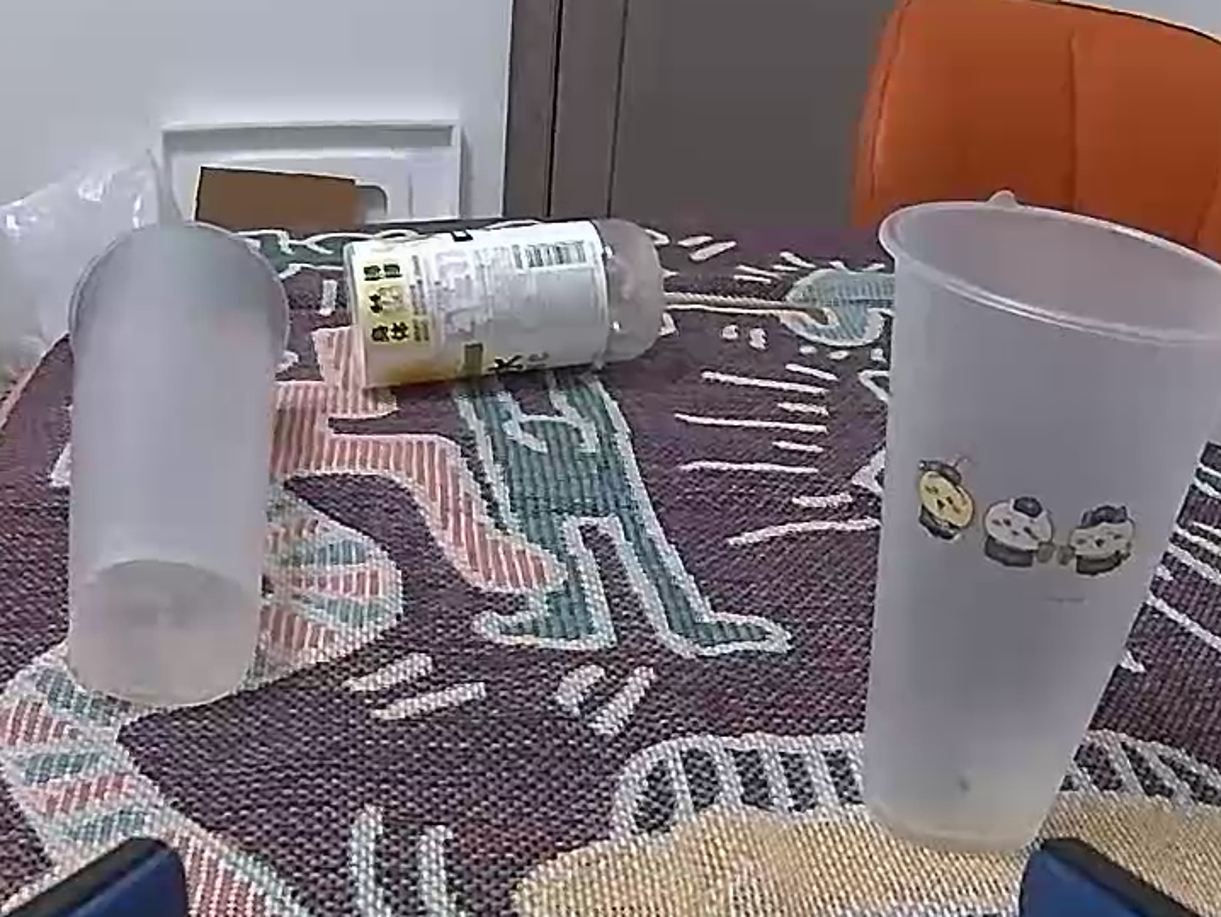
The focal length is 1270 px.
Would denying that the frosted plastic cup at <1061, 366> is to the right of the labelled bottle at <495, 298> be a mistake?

Yes

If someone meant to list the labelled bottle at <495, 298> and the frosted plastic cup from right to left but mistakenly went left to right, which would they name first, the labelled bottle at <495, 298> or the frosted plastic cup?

The labelled bottle

